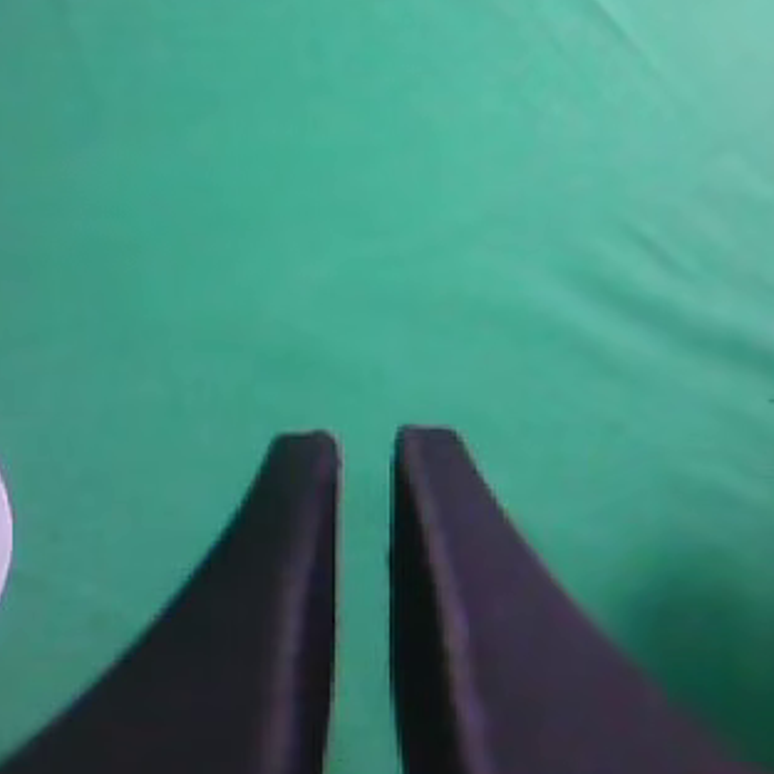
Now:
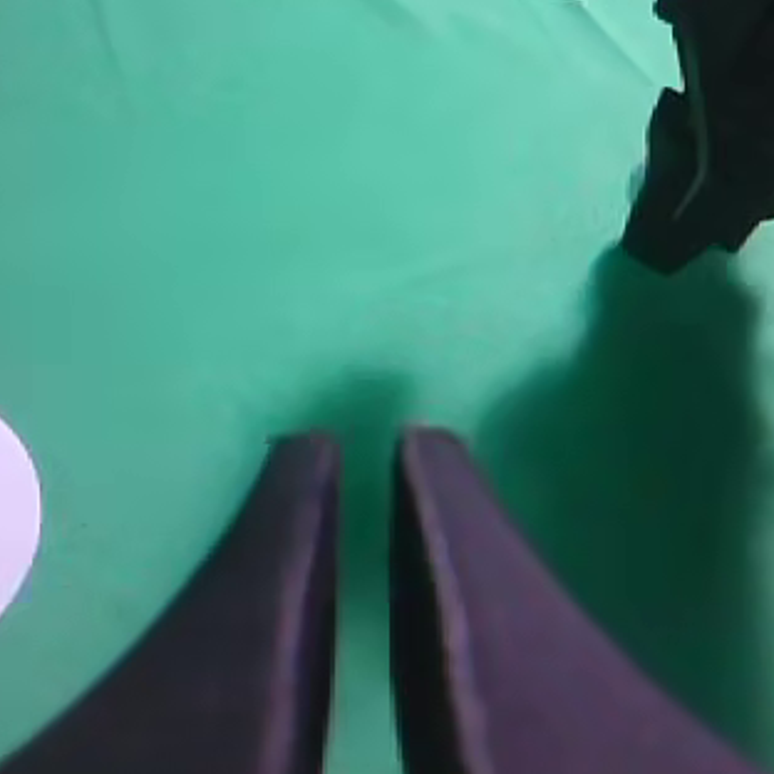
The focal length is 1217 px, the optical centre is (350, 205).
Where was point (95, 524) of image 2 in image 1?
[68, 538]
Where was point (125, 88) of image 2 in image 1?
[75, 44]
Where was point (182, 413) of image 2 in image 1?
[151, 413]
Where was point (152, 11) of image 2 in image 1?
out of view
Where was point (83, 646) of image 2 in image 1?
[62, 669]
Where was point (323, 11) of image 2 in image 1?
out of view
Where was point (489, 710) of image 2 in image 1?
on the gripper
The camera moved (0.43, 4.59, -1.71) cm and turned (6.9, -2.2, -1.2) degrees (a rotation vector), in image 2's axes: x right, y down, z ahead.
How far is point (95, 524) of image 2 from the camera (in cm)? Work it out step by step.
Match in image 1: (68, 538)
Lens distortion: small
Without the rotation = (68, 538) rotated by (-6.9, 2.2, 1.2) degrees = (98, 692)
Shift in y = 692 - 524 = 168 px
Pixels from centre = 692 - 205 = 487 px
Depth = (focal length · move down - pixels from centre · move ahead) / shift = (1217 · 4.59 - 487 · (-1.71)) / 168 = (5586.03 - (-832.77)) / 168 = 6418.8 / 168 = 38.2 cm
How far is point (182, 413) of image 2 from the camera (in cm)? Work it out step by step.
Match in image 1: (151, 413)
Lens distortion: small
Without the rotation = (151, 413) rotated by (-6.9, 2.2, 1.2) degrees = (188, 562)
Shift in y = 562 - 413 = 149 px
Pixels from centre = 562 - 205 = 357 px
Depth = (focal length · move down - pixels from centre · move ahead) / shift = (1217 · 4.59 - 357 · (-1.71)) / 149 = (5586.03 - (-610.47)) / 149 = 6196.5 / 149 = 41.6 cm
